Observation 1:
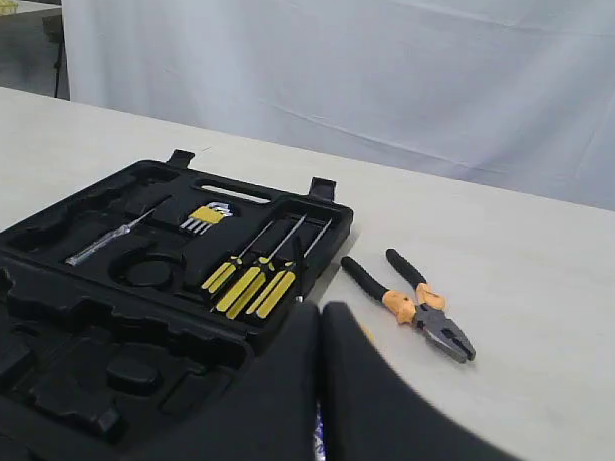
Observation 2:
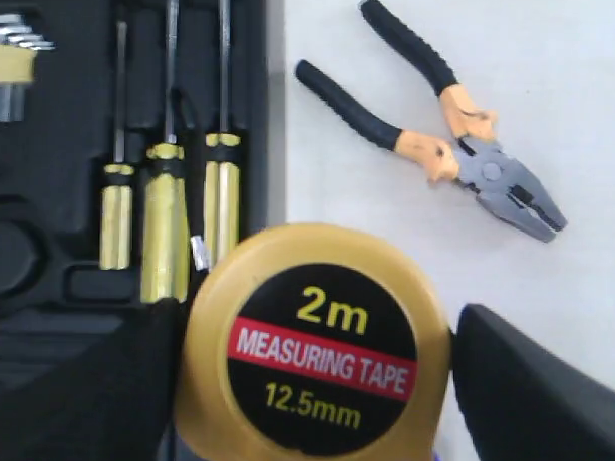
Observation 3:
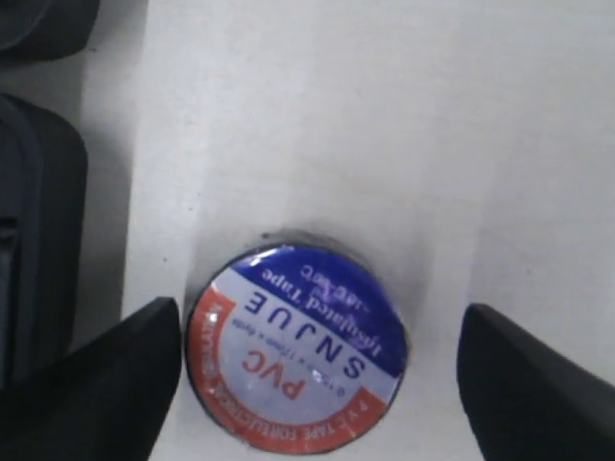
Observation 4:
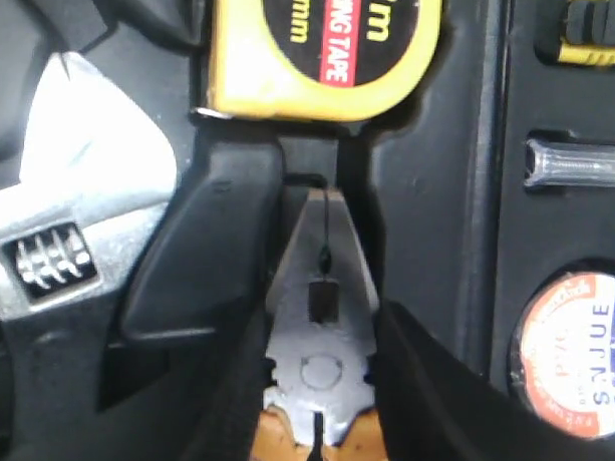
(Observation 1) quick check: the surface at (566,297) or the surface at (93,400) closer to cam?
the surface at (93,400)

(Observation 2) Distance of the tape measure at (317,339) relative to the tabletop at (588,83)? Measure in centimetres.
approximately 22.9 centimetres

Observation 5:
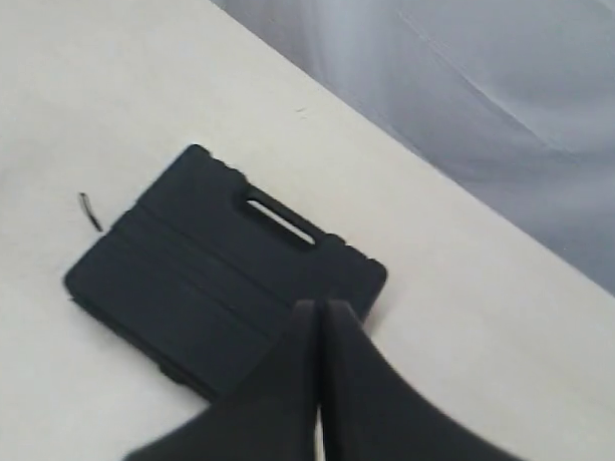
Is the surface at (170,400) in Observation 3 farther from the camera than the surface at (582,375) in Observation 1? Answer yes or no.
no

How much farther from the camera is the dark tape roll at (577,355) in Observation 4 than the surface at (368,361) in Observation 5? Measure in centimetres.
6.9 centimetres

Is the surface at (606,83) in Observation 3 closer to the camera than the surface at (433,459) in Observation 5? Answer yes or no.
no

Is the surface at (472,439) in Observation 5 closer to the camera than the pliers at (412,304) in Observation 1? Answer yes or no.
yes

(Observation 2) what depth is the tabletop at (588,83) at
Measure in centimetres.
approximately 25.6 centimetres

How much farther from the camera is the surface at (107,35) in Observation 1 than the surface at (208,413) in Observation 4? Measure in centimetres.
93.5 centimetres

